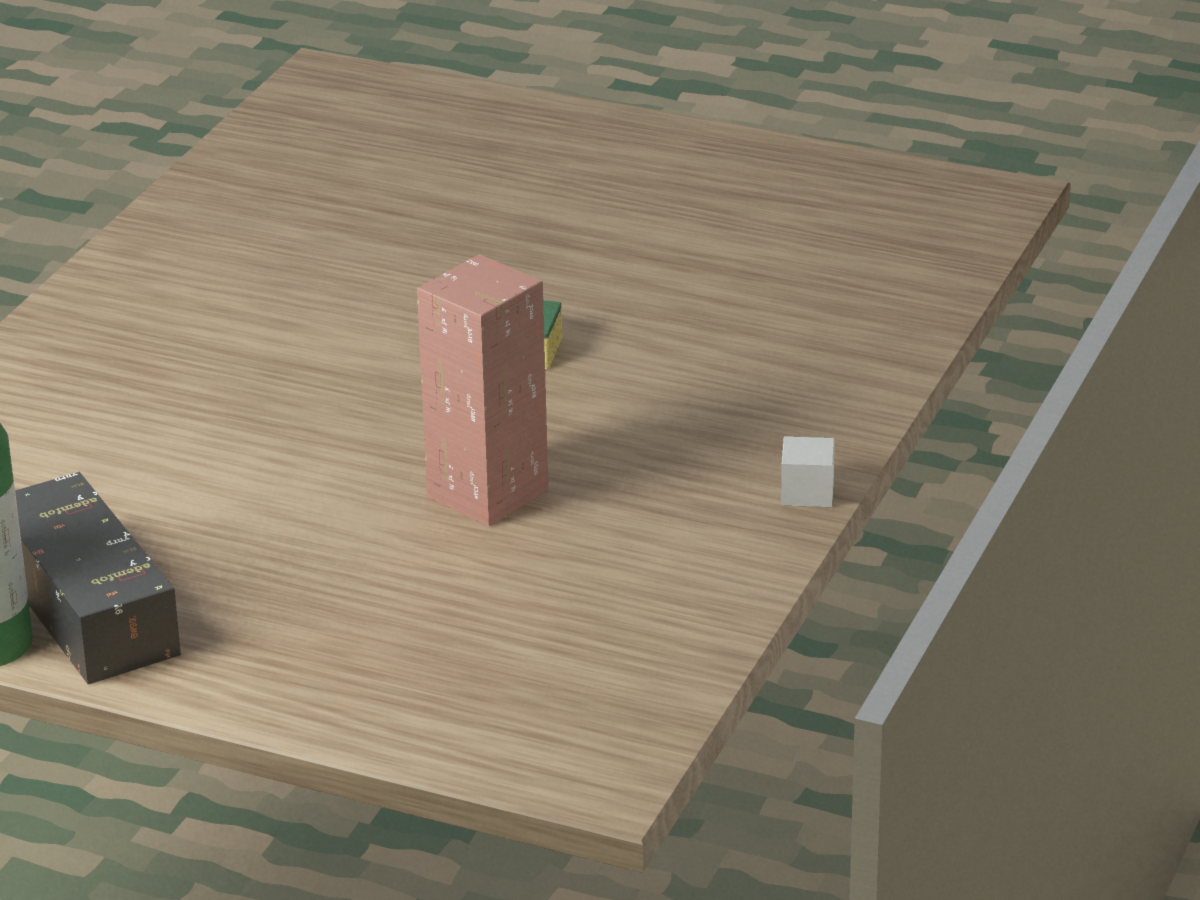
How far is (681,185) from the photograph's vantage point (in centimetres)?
348.6

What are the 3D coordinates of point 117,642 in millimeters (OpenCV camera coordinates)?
(-375, 150, 2798)

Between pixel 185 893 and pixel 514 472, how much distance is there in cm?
93.1

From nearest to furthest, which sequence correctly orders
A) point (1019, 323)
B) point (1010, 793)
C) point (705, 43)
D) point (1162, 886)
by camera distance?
point (1010, 793) → point (1162, 886) → point (1019, 323) → point (705, 43)

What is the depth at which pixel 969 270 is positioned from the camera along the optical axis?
333.6 cm

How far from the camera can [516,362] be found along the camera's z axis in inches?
115.48

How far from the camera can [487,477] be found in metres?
2.958

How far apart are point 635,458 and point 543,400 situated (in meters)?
0.128

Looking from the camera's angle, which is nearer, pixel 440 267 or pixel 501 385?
pixel 501 385

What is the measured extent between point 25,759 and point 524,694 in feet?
4.191

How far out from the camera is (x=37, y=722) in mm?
3977

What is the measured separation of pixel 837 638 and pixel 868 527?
0.762 ft

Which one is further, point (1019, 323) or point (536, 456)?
point (1019, 323)

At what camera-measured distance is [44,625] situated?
9.416ft

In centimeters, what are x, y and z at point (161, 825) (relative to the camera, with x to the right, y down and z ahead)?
(-46.5, 39.8, 381.9)

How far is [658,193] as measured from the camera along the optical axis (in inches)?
136.71

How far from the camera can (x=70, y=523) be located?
2.880 meters

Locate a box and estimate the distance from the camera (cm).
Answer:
(93, 581), 280.9 cm
